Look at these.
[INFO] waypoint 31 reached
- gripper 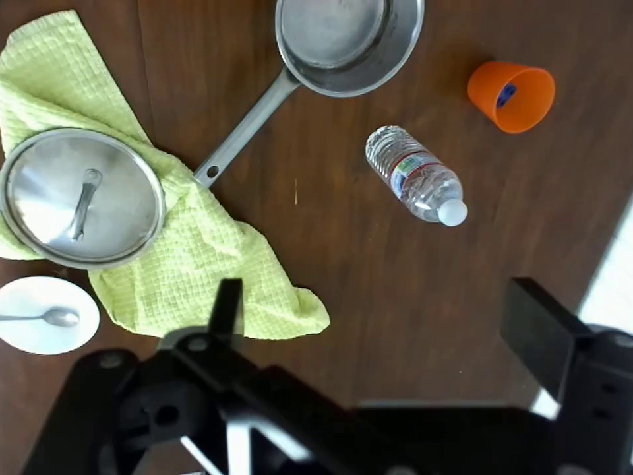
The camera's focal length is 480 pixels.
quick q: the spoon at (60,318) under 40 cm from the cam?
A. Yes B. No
B
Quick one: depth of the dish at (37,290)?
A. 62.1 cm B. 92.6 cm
A
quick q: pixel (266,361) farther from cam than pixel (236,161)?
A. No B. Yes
B
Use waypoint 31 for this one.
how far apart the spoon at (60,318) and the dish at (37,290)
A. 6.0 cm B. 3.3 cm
A
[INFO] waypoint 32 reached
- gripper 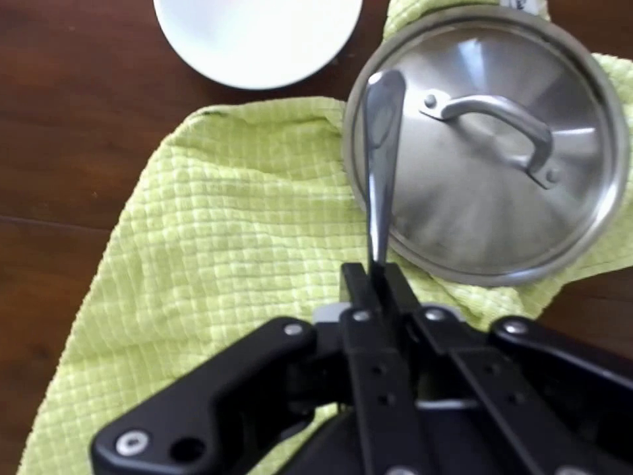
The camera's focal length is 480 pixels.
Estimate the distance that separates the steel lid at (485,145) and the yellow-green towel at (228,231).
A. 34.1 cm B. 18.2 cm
B
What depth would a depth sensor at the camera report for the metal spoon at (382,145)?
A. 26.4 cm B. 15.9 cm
B
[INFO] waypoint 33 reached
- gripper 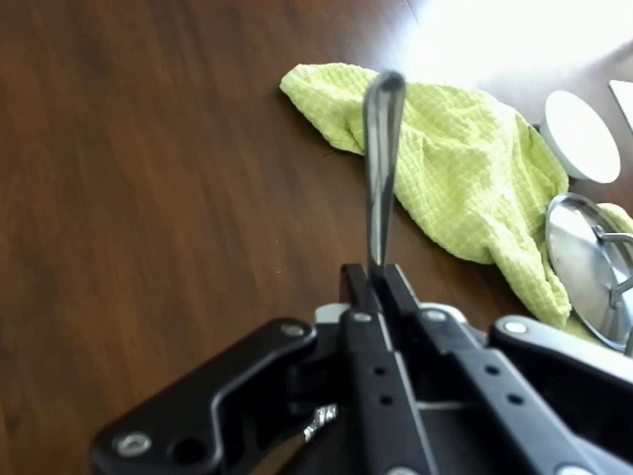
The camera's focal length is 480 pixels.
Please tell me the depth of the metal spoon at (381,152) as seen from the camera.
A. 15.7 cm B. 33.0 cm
A
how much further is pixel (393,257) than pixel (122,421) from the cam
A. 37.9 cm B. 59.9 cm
A
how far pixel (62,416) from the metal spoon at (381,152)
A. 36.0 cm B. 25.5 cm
B
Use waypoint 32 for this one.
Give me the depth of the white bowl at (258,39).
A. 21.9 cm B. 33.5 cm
B
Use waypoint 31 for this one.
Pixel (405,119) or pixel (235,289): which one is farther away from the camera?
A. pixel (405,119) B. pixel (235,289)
A
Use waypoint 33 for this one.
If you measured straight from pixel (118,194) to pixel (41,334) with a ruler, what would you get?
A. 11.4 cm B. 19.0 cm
A
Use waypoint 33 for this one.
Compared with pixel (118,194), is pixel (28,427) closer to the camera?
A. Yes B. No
A
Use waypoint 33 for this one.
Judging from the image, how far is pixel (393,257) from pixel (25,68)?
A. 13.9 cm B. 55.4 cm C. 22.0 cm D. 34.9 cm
D
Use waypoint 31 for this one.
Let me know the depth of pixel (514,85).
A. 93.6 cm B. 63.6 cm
B
